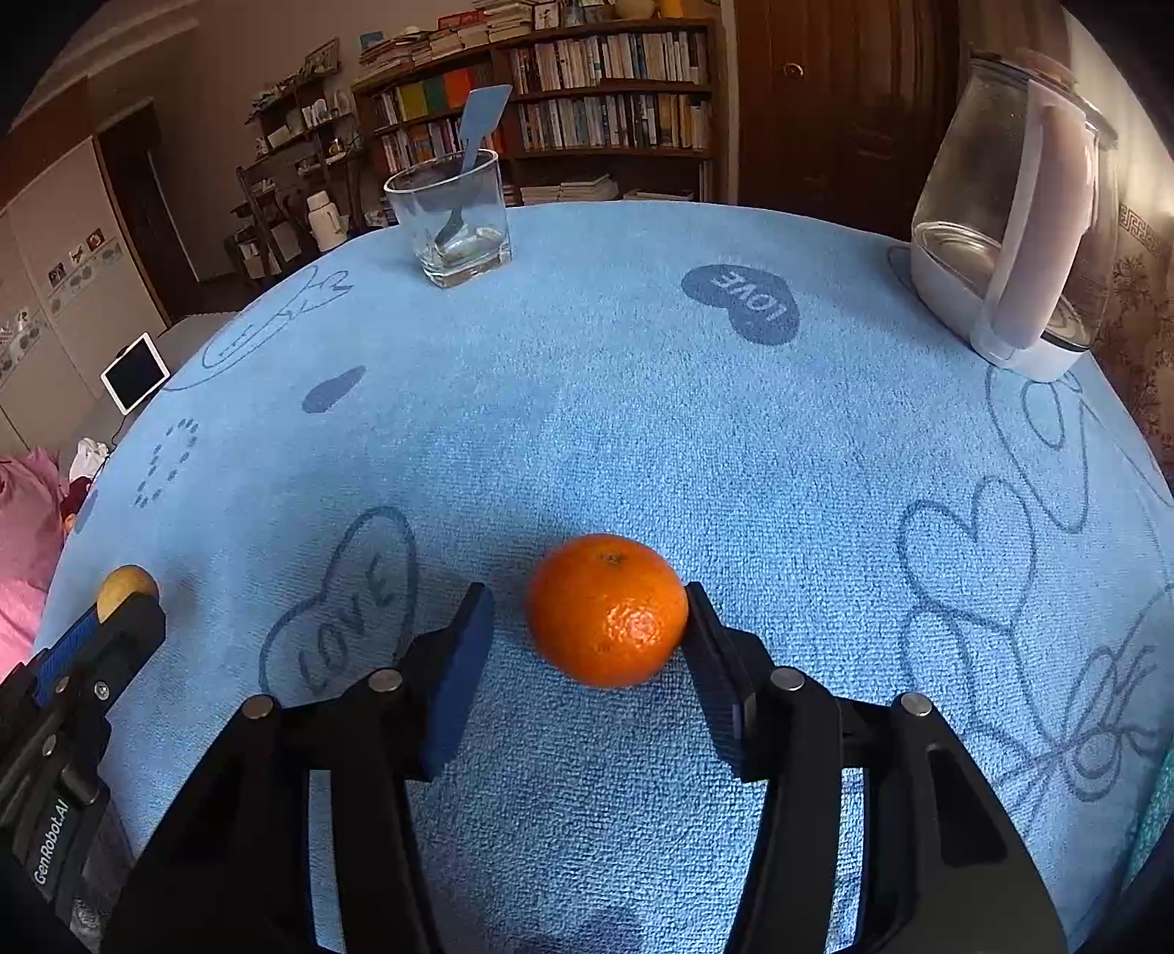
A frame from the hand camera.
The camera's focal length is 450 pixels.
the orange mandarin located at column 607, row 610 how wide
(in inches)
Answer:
1.5 inches.
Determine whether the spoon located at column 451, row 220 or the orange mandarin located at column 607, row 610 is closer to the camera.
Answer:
The orange mandarin.
